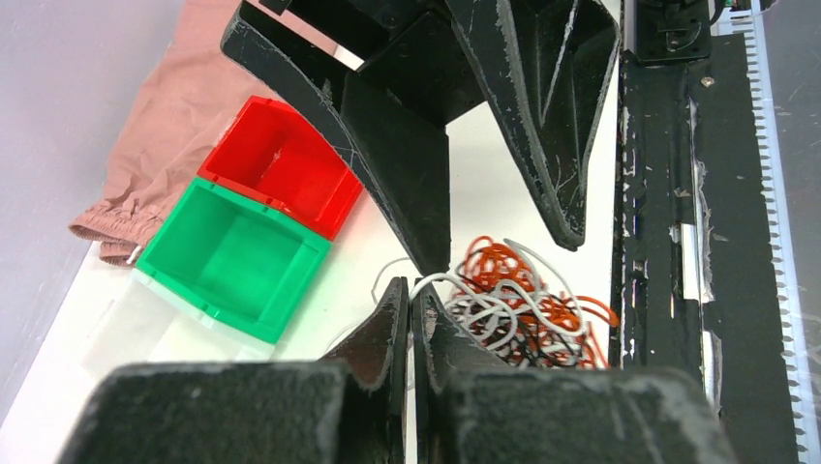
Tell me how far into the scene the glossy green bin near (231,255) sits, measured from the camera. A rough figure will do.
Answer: Approximately 52 centimeters
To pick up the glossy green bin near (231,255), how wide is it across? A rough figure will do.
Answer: Approximately 12 centimeters
